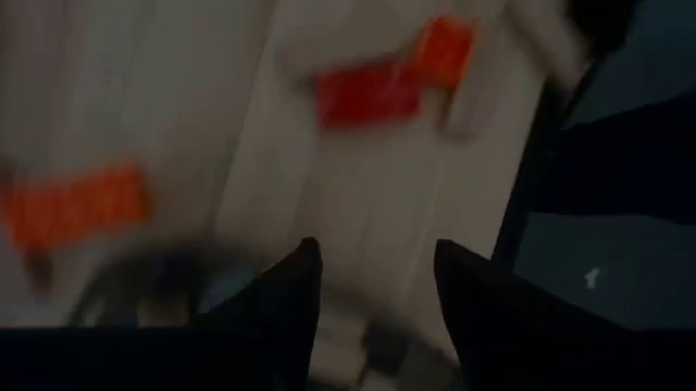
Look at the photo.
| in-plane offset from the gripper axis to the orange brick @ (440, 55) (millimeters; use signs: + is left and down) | -45, -64 |
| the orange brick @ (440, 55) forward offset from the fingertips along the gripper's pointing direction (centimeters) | 13.7 |
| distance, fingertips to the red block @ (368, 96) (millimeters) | 128 |
